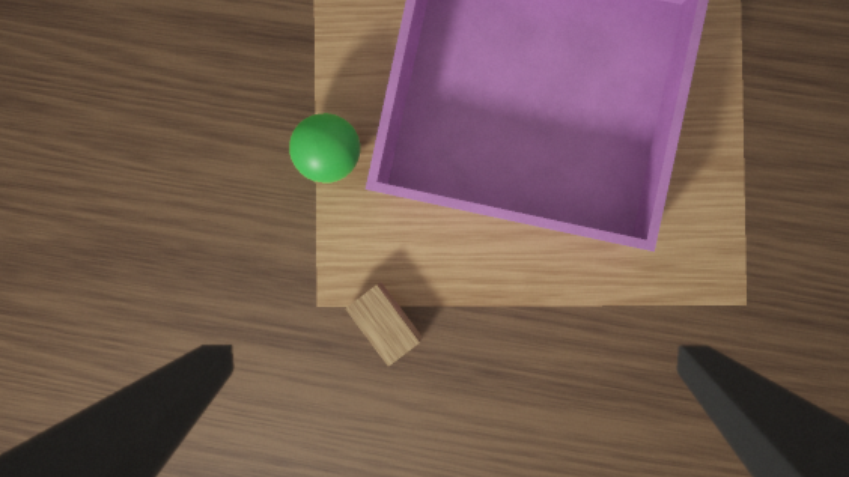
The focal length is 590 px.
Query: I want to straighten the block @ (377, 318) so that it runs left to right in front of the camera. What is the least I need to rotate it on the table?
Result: About 53 degrees.
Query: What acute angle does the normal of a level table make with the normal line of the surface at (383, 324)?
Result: About 0 degrees.
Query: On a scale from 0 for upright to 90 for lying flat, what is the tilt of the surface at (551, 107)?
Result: About 90 degrees.
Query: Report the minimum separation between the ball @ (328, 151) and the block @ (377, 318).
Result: About 8.5 cm.
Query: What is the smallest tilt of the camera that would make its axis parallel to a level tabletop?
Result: About 83 degrees.
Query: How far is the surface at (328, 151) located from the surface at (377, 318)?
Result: About 13.3 cm.
